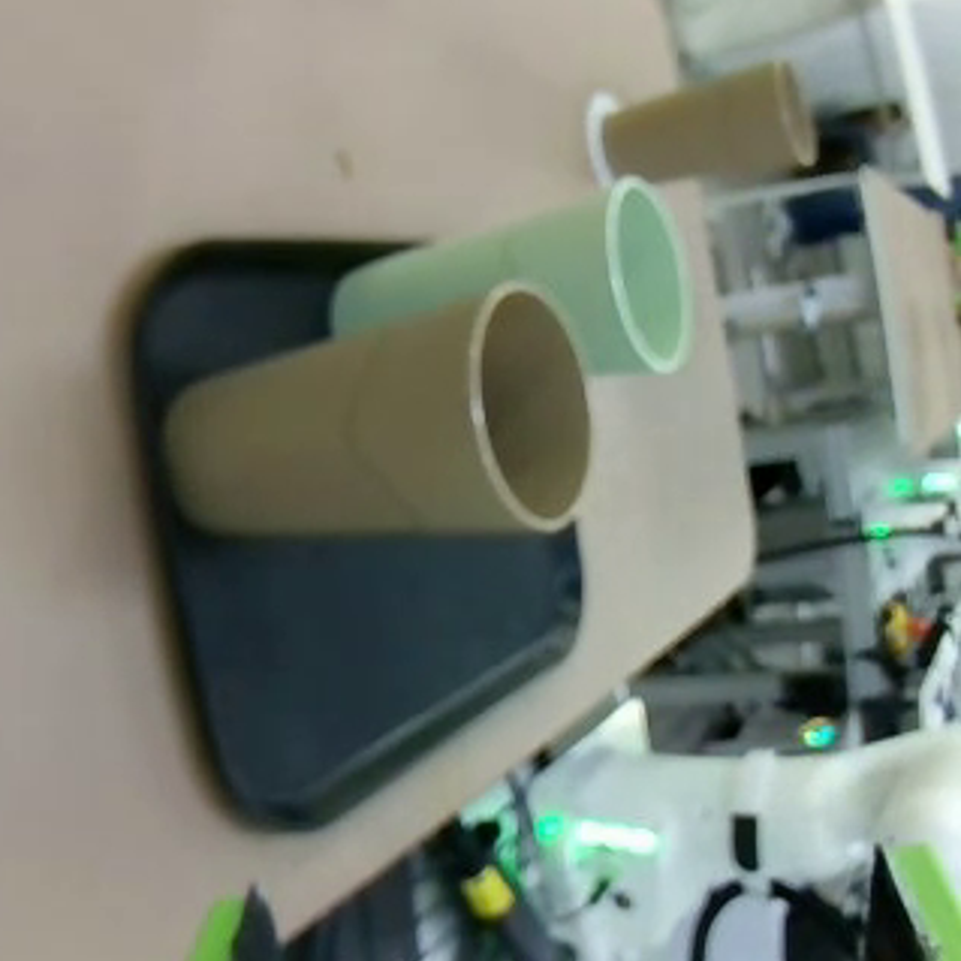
* **direct distance the green cup at pixel (601, 254)–the taupe cup at pixel (441, 420):** 5 inches
* **the taupe cup at pixel (441, 420) overall length:** 7 inches
* **the taupe cup at pixel (441, 420) real width:** 3 inches
* **the taupe cup at pixel (441, 420) compared to the green cup at pixel (601, 254), nearer:** the taupe cup
